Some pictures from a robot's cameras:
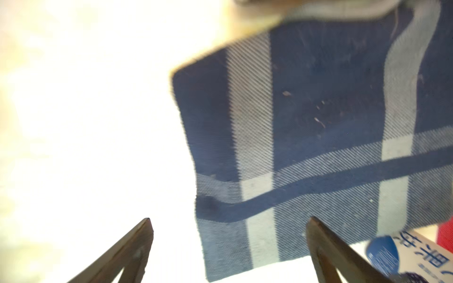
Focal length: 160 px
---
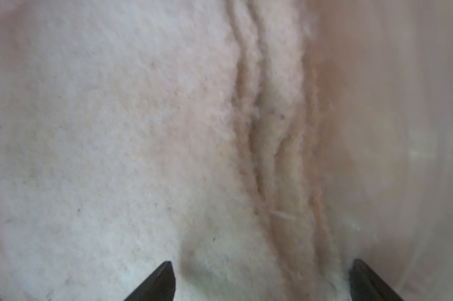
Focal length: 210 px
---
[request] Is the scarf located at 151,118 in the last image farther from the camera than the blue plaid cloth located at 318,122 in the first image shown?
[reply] nope
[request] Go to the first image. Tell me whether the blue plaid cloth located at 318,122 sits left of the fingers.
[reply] nope
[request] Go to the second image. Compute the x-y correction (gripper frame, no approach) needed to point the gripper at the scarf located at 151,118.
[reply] left 49 mm / up 59 mm
